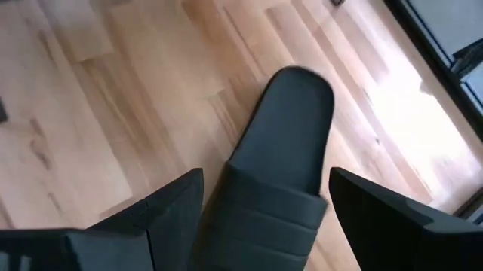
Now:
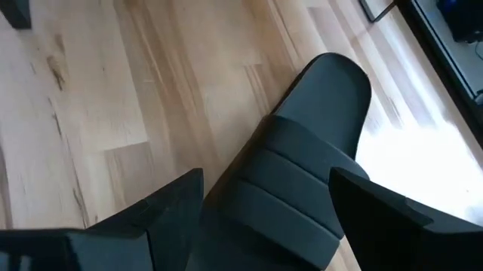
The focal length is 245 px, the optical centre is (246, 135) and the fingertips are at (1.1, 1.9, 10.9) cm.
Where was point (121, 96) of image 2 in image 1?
[100, 159]
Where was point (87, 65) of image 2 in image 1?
[65, 140]
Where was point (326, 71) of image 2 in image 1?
[287, 89]
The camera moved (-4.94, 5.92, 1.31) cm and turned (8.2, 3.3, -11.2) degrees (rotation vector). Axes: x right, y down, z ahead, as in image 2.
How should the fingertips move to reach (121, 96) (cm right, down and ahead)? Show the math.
Match in image 1: (100, 159)
Lens distortion: small
Corrected for the turn = (100, 159) rotated by (-8.2, -3.3, 11.2) degrees = (72, 164)
Parallax in y = 164 - 96 = 68 px
Pixels from centre = 164 - 135 = 29 px
Depth = (focal length · move down - pixels from centre · move ahead) / parallax = (245 · 5.92 - 29 · 1.31) / 68 = (1450.4 - 37.99) / 68 = 1412.41 / 68 = 20.8 cm
Right of the camera = (x - centre x) · depth / focal length = (121 - 246) · 20.8 / 245 = -10.6 cm
Down from the camera = (y - centre y) · depth / focal length = (96 - 135) · 20.8 / 245 = -3.3 cm
Offset = (right, down, depth) - fingertips = (-10.6, -3.3, 20.8) - (1.1, 1.9, 10.9) = (-11.7, -5.2, 9.9) cm
Between the fingers? no
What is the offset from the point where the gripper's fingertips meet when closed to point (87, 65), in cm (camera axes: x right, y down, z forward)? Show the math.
Match in image 1: (65, 140)
Lens distortion: small
Corrected for the turn = (65, 140) rotated by (-8.2, -3.3, 11.2) degrees = (41, 138)
Parallax in y = 138 - 65 = 73 px
Pixels from centre = 138 - 135 = 3 px
Depth = (focal length · move down - pixels from centre · move ahead) / parallax = (245 · 5.92 - 3 · 1.31) / 73 = (1450.4 - 3.93) / 73 = 1446.47 / 73 = 19.8 cm
Right of the camera = (x - centre x) · depth / focal length = (87 - 246) · 19.8 / 245 = -12.8 cm
Down from the camera = (y - centre y) · depth / focal length = (65 - 135) · 19.8 / 245 = -5.7 cm
Offset = (right, down, depth) - fingertips = (-12.8, -5.7, 19.8) - (1.1, 1.9, 10.9) = (-13.9, -7.6, 8.9) cm
Between the fingers? no
